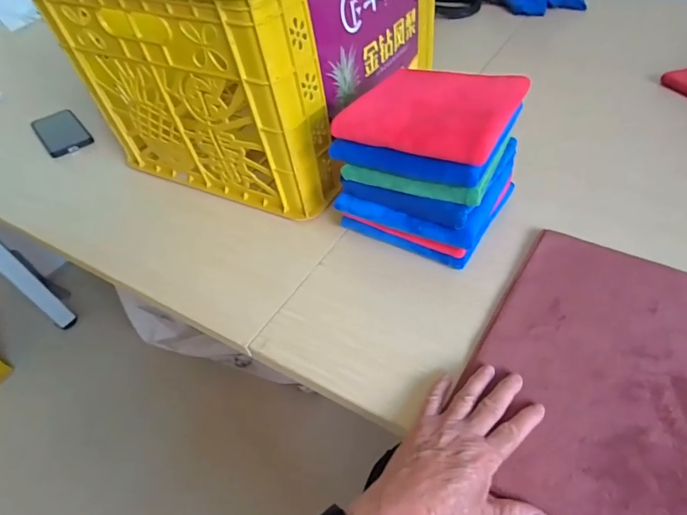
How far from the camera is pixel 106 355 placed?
167.6 cm

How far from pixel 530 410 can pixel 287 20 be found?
0.449m

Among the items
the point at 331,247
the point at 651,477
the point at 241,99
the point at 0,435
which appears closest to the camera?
the point at 651,477

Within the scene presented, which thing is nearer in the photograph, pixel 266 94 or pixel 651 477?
pixel 651 477

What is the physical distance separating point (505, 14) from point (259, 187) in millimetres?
908

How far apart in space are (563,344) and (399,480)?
210 millimetres

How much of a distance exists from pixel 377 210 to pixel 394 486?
0.943 feet

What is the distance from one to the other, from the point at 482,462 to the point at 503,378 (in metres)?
0.092

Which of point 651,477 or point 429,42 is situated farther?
point 429,42

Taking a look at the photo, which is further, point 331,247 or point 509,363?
point 331,247

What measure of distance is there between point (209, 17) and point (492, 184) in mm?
346

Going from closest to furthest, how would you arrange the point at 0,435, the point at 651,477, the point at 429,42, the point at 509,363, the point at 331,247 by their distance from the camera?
1. the point at 651,477
2. the point at 509,363
3. the point at 331,247
4. the point at 429,42
5. the point at 0,435

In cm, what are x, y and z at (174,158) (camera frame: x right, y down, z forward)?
(-25.7, -15.2, 70.0)

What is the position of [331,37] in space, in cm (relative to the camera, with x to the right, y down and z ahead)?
(-1.3, -26.6, 53.4)

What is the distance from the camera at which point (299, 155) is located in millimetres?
554

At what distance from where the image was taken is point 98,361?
1.672 m

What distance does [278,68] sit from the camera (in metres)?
0.477

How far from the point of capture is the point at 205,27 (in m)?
0.474

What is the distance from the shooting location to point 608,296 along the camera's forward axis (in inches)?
17.71

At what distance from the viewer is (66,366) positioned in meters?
1.668

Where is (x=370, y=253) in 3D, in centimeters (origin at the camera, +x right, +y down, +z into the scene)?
(3.5, -0.5, 54.9)

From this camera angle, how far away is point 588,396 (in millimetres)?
376

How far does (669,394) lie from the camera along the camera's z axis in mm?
369
